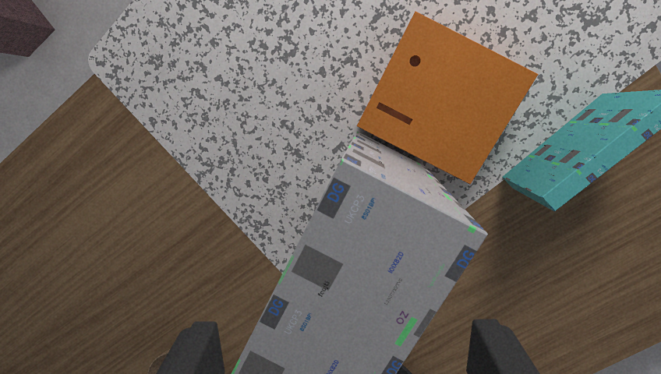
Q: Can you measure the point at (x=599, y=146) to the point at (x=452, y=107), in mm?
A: 126 millimetres
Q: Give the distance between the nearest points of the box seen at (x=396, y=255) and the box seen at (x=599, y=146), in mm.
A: 88 millimetres
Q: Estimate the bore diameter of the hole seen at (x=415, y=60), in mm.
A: 10 millimetres
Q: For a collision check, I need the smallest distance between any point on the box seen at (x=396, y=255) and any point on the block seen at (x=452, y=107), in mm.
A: 8 millimetres
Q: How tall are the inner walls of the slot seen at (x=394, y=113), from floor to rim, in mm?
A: 6 millimetres
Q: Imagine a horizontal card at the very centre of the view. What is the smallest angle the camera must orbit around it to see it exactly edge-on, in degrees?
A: 76°
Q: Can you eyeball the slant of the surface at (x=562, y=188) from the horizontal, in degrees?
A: 0°
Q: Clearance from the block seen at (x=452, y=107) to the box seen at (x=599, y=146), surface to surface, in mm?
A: 42 millimetres
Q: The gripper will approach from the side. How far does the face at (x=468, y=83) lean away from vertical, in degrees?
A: 90°
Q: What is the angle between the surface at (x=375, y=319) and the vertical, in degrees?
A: 90°
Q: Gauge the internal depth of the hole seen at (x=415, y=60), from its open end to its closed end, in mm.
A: 9 millimetres
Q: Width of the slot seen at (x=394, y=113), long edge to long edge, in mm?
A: 6 millimetres
